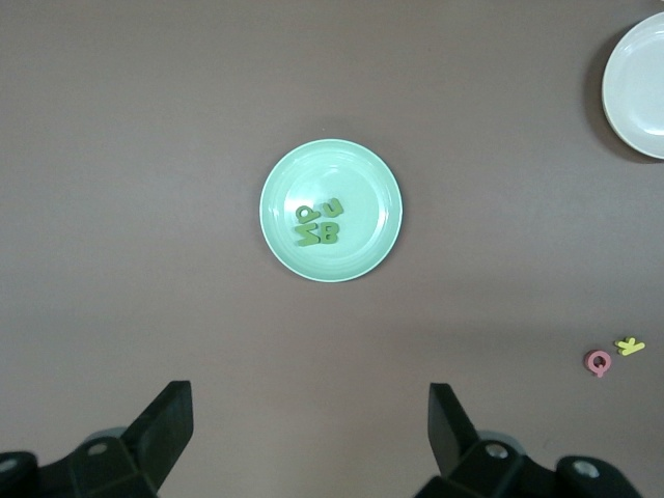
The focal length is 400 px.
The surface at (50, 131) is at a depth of 23.4 inches.
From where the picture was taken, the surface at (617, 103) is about 21.8 inches away.
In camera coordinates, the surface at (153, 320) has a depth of 23.8 inches.
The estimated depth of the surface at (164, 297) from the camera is 23.7 inches.
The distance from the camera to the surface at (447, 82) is 22.5 inches.
